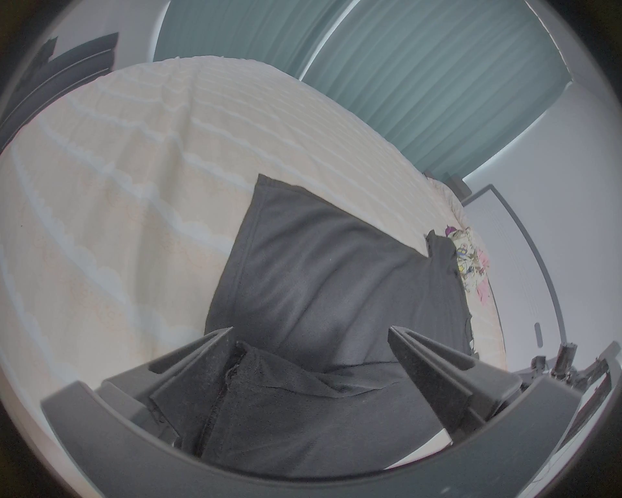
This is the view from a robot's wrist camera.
**How much more distant than the spot at pixel (407, 350) is the spot at pixel (288, 162)?**
About 16.2 centimetres

**How much more distant than the spot at pixel (190, 300) is the spot at pixel (339, 319)?**
About 4.9 centimetres

**How much more distant than the spot at pixel (225, 147) is the spot at pixel (379, 197)?**
About 15.9 centimetres

**For this image, determine the depth of the spot at pixel (349, 342).**
About 14.1 centimetres

